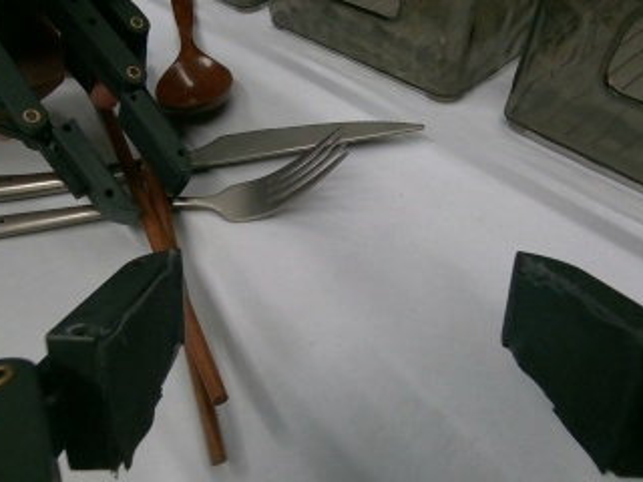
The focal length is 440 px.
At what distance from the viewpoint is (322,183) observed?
192 millimetres

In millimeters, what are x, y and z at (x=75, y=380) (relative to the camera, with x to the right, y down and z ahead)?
(-35, 20, 60)

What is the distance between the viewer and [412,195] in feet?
0.597

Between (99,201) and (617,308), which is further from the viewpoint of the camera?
(99,201)

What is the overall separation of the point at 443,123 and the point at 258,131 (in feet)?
0.289

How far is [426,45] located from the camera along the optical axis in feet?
0.678

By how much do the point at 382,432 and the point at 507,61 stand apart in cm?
20.1

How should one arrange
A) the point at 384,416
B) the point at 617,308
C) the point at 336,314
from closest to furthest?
1. the point at 617,308
2. the point at 384,416
3. the point at 336,314

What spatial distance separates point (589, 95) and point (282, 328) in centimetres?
14.3

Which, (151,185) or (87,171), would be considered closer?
(87,171)

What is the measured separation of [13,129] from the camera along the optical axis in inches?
5.83

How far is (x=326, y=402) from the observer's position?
5.14 inches

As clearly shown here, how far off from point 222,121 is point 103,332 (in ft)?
0.603

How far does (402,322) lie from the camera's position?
0.478 ft

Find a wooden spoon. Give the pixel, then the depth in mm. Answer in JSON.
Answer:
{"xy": [191, 77], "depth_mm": 229}

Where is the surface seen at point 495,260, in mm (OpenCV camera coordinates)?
(62, 7, 159)

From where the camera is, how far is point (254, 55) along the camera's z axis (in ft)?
0.877

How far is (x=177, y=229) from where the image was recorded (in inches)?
7.07
